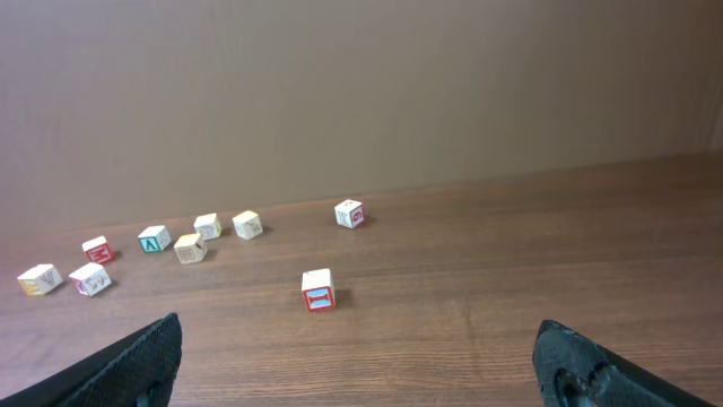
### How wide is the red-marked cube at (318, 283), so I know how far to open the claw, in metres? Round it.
0.03

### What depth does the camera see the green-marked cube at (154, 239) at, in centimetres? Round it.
55

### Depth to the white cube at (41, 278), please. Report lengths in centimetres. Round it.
49

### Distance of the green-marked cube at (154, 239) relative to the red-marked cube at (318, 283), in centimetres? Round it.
32

